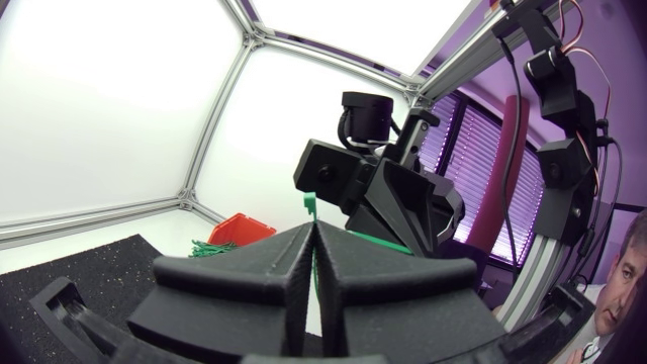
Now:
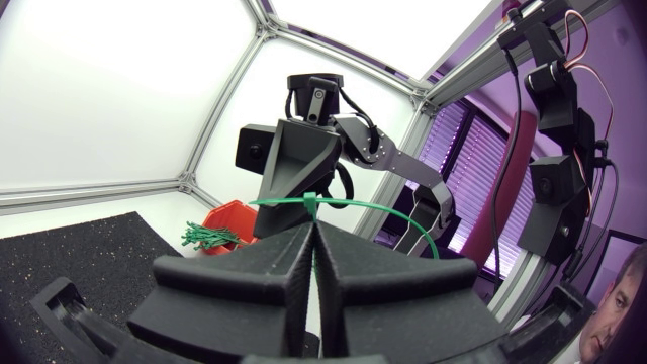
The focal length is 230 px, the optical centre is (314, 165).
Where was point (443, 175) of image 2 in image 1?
[441, 167]
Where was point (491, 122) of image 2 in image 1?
[484, 110]
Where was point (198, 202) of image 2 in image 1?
[201, 219]
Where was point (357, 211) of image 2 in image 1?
hidden
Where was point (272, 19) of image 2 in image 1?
[258, 27]
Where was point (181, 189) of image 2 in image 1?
[182, 207]
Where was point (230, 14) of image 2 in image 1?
[217, 25]
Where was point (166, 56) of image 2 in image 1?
[155, 73]
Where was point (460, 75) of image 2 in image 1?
[452, 67]
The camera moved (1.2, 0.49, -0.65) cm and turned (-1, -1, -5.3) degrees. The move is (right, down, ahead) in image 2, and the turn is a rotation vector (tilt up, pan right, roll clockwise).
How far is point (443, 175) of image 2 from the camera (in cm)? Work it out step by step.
Match in image 1: (441, 167)
Lens distortion: too large to triangulate
Estimated depth ≈ 229.7 cm
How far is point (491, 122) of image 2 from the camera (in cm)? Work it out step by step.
Match in image 1: (484, 110)
Lens distortion: too large to triangulate
Estimated depth ≈ 222.9 cm
